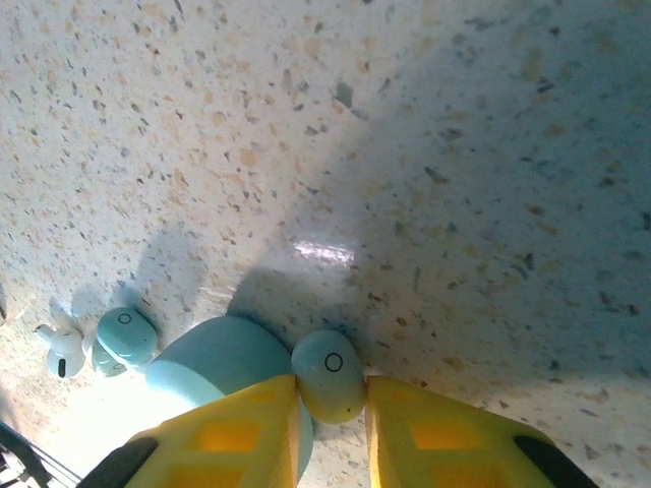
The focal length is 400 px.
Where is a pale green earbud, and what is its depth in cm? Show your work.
Pixel: (331, 374)
Opposite edges: (315, 332), (345, 422)
Size in pixels = sqrt((345 - 315)**2 + (422 - 332)**2) = 95 px
True size ~ 2.1 cm
Distance from the camera = focal length * true size / size in pixels = 400 * 2.1 / 95 = 8.8 cm
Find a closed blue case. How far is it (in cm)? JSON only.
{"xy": [219, 361], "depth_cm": 9.6}
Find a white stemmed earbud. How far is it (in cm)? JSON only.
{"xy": [63, 348], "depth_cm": 17.4}
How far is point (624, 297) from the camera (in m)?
0.06
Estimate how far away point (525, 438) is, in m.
0.06
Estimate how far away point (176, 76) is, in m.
0.09
